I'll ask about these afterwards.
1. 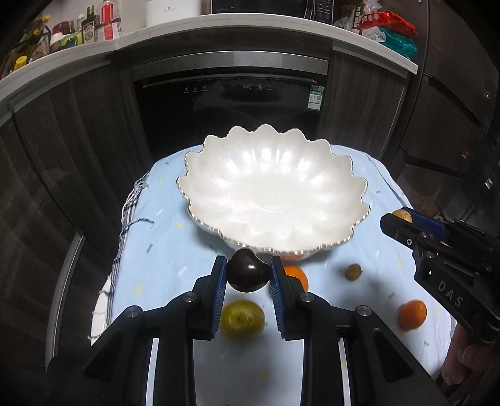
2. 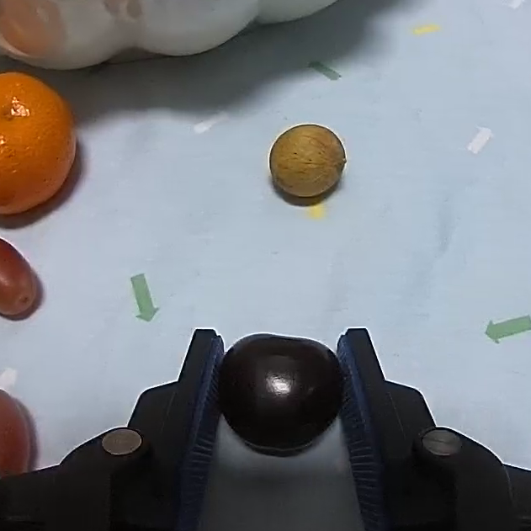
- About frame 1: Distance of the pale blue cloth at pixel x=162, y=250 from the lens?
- Somewhere near 9.7 inches.
